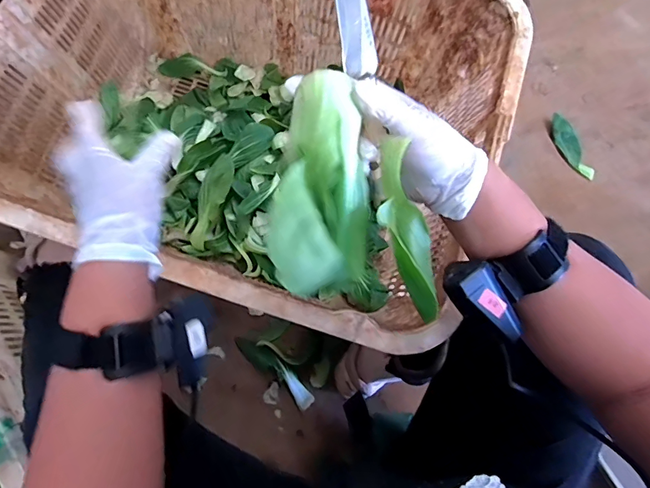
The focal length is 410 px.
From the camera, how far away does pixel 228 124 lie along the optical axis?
0.745m

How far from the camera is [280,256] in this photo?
0.249 meters

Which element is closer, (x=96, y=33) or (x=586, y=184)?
(x=96, y=33)

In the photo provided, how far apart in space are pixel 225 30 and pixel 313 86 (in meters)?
0.590

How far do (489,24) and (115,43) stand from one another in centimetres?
64.1

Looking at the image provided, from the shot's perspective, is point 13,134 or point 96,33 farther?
point 96,33

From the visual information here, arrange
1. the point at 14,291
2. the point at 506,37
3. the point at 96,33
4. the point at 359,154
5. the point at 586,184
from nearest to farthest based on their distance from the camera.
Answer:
the point at 359,154 < the point at 506,37 < the point at 14,291 < the point at 96,33 < the point at 586,184

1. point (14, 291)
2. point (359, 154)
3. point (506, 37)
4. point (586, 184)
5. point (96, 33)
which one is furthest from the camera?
point (586, 184)

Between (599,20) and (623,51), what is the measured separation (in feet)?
0.284

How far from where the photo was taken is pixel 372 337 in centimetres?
42.2

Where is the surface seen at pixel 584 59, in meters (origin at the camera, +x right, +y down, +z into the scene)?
(0.565, -0.403, 0.881)

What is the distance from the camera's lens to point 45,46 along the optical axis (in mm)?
586

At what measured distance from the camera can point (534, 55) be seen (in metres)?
0.879

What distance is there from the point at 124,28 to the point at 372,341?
722 millimetres

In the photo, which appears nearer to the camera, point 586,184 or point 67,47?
point 67,47

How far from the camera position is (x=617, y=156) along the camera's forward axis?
2.835 ft

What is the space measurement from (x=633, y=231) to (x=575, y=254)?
677 millimetres

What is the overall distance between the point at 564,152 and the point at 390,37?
18.87 inches

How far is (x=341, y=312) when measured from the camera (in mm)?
426

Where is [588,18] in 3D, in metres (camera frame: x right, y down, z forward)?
(0.585, -0.504, 0.894)

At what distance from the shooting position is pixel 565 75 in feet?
2.872

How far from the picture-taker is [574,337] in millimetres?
326

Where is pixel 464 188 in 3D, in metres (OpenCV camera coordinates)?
(0.102, -0.042, 0.301)
